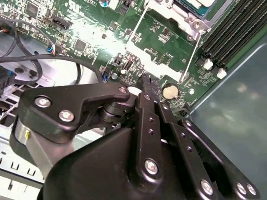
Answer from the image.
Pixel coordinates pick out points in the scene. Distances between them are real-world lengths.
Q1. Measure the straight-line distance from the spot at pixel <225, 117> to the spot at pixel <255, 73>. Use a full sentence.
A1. The 3D distance between the spot at pixel <225, 117> and the spot at pixel <255, 73> comes to 2.1 inches.

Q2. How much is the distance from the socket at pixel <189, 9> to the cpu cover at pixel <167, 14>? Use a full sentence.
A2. The distance separating the socket at pixel <189, 9> and the cpu cover at pixel <167, 14> is roughly 0.9 inches.

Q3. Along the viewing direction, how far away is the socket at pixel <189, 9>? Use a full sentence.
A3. In this image, the depth of the socket at pixel <189, 9> is roughly 6.3 inches.

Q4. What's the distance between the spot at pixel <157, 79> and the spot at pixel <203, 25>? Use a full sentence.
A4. Between the spot at pixel <157, 79> and the spot at pixel <203, 25>, the distance is 3.0 inches.

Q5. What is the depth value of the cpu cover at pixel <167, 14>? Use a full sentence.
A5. The cpu cover at pixel <167, 14> sits 6.3 inches from the camera.

